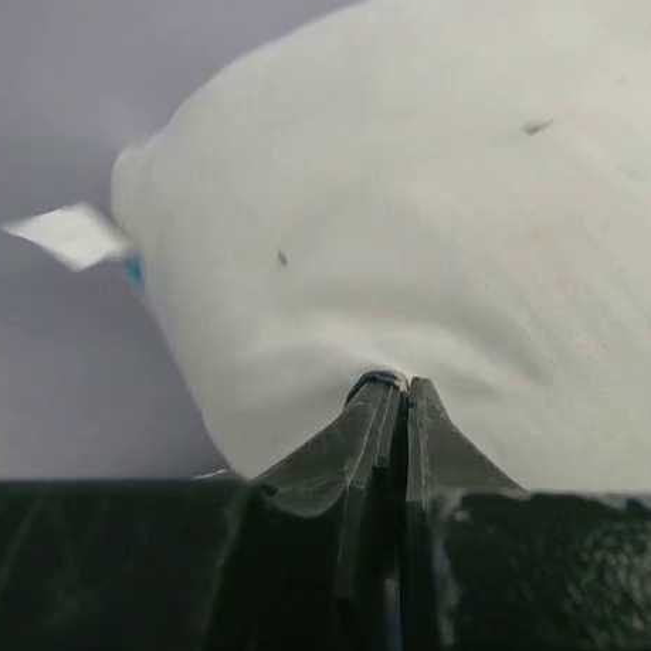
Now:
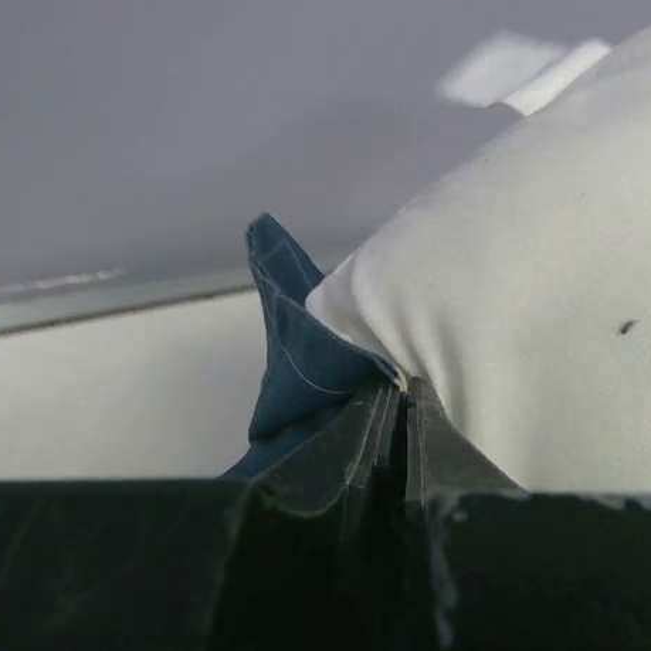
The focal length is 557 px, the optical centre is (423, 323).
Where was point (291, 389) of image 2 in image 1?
moved
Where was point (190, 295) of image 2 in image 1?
hidden
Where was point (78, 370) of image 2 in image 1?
hidden
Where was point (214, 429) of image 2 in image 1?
hidden
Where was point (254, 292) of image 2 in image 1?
hidden
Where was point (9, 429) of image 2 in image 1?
hidden
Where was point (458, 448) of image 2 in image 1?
on the gripper
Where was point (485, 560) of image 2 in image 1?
on the gripper
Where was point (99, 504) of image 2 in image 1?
on the gripper
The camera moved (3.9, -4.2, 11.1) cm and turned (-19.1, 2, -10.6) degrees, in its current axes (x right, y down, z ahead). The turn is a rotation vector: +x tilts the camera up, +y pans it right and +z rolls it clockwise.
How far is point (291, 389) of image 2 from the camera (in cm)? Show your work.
In image 1: it moved, so can't triangulate
Estimated depth ≈ 14.7 cm
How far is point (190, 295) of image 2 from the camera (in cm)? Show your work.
In image 1: hidden, so can't triangulate
Estimated depth ≈ 52.5 cm
